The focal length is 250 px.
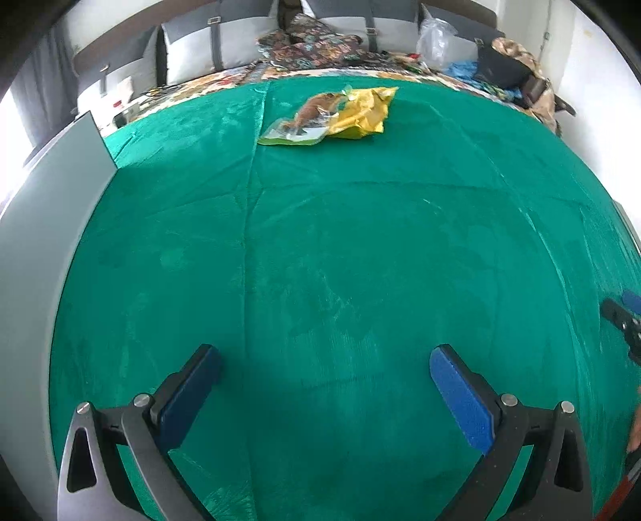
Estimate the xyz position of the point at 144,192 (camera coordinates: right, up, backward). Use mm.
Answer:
(-170, 79, -180)

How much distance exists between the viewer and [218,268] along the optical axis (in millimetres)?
136

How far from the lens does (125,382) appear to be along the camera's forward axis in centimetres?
9.8

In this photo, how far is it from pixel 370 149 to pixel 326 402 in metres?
0.200

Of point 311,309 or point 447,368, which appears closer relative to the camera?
point 447,368

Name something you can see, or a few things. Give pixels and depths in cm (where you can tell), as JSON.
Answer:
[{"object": "snack packets", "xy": [333, 116], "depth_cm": 20.0}, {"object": "wide green cloth", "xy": [341, 260], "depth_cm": 13.8}, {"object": "grey panel", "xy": [36, 248]}]

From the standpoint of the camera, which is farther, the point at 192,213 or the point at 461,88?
the point at 461,88

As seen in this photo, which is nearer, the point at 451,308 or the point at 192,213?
the point at 451,308

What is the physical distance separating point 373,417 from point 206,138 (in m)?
0.295

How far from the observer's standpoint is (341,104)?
0.213m

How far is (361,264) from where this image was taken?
0.136m

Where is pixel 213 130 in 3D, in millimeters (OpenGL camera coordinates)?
(-130, 170, -232)

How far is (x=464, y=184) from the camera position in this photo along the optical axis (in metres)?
0.178

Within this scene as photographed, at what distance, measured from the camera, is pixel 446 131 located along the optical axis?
0.230 metres

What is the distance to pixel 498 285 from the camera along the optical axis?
0.421 ft

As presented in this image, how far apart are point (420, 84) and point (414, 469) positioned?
55.1 cm

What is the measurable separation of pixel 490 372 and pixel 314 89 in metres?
0.397

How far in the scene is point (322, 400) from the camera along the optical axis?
3.96 inches
